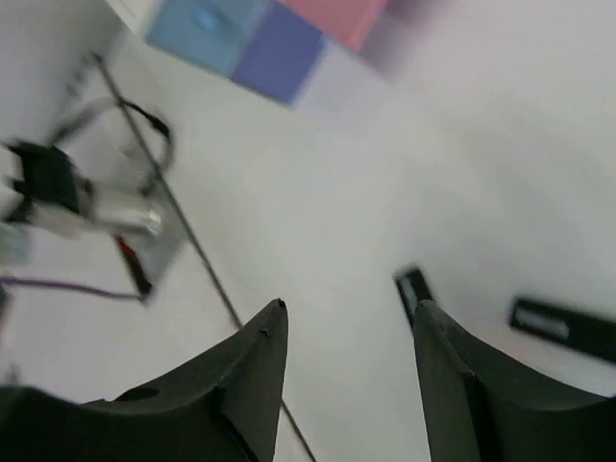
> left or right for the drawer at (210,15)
In the photo, the drawer at (210,15) is found to the left of the gripper.
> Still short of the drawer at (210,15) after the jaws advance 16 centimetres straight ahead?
Yes.
